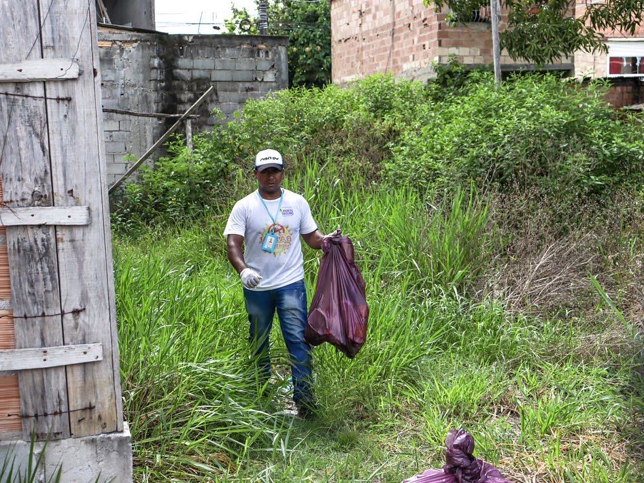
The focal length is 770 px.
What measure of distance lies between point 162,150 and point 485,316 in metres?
7.85

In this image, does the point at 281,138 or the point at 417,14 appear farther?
the point at 417,14

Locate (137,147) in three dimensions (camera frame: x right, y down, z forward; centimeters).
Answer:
(-295, -149, 1235)

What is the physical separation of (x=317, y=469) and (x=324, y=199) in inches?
171

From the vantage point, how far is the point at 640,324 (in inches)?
212

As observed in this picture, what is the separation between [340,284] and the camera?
4.47 m

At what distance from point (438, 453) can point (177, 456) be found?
1.37 metres

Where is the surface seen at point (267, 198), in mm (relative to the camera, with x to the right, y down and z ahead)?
(-325, -254, 4623)

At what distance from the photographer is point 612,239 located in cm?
674

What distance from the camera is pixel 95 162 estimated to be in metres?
3.24

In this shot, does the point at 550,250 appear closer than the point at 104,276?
No

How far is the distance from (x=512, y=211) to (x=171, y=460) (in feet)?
14.0

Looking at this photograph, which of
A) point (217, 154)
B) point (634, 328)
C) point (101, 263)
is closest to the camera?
point (101, 263)

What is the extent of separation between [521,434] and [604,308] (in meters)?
2.13

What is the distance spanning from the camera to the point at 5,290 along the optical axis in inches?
126

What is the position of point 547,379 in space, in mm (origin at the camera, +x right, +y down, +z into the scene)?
(1439, 878, 4941)

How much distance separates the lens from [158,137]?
12.4 metres

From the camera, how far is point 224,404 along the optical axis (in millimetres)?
4162

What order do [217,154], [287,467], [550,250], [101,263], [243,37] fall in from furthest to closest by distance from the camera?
[243,37] > [217,154] > [550,250] > [287,467] > [101,263]

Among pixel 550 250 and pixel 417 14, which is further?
pixel 417 14

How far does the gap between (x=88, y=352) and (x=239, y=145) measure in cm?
729

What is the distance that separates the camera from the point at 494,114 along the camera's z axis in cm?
833

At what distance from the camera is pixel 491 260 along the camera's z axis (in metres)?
6.50
